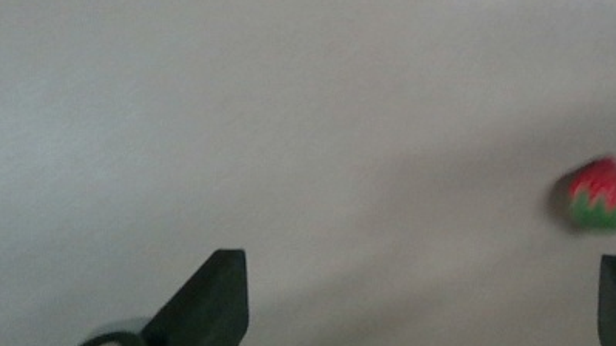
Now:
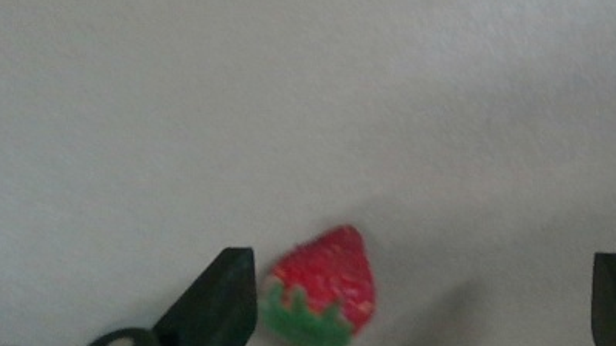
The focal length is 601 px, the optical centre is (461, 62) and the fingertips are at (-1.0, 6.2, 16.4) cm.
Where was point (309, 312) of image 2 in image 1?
[607, 208]
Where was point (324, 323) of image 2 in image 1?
[615, 215]
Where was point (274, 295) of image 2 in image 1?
[581, 201]
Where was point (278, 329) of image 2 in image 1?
[583, 221]
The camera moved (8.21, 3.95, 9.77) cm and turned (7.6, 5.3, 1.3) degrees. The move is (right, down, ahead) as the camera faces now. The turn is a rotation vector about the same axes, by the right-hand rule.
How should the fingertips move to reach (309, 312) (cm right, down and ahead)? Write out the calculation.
In image 1: (607, 208)
Lens distortion: small
Without the rotation = (607, 208) rotated by (-7.6, -5.3, -1.3) degrees = (558, 289)
Shift in x = 558 − 309 = 249 px
Pixels from centre = 558 − 461 = 97 px
Depth = (focal length × move right − pixels from centre × move ahead) ÷ shift = (601 × 8.21 − 97 × 9.77) ÷ 249 = (4934.21 − 947.69) ÷ 249 = 3986.52 ÷ 249 = 16.0 cm
Right of the camera = (x − centre x) × depth ÷ focal length = (309 − 461) × 16.0 ÷ 601 = -4.0 cm
Down from the camera = (y − centre y) × depth ÷ focal length = (312 − 62) × 16.0 ÷ 601 = 6.7 cm
From the fingertips = (right, down, depth) − fingertips = (-4.0, 6.7, 16.0) − (-1.0, 6.2, 16.4) = (-3.0, 0.5, -0.4) cm
Between the fingers? maybe
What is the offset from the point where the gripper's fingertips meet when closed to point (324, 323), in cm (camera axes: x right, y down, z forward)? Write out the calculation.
In image 1: (615, 215)
Lens distortion: small
Without the rotation = (615, 215) rotated by (-7.6, -5.3, -1.3) degrees = (567, 296)
Shift in x = 567 − 324 = 243 px
Pixels from centre = 567 − 461 = 106 px
Depth = (focal length × move right − pixels from centre × move ahead) ÷ shift = (601 × 8.21 − 106 × 9.77) ÷ 243 = (4934.21 − 1035.62) ÷ 243 = 3898.59 ÷ 243 = 16.0 cm
Right of the camera = (x − centre x) × depth ÷ focal length = (324 − 461) × 16.0 ÷ 601 = -3.6 cm
Down from the camera = (y − centre y) × depth ÷ focal length = (323 − 62) × 16.0 ÷ 601 = 6.9 cm
From the fingertips = (right, down, depth) − fingertips = (-3.6, 6.9, 16.0) − (-1.0, 6.2, 16.4) = (-2.6, 0.7, -0.4) cm
Between the fingers? maybe
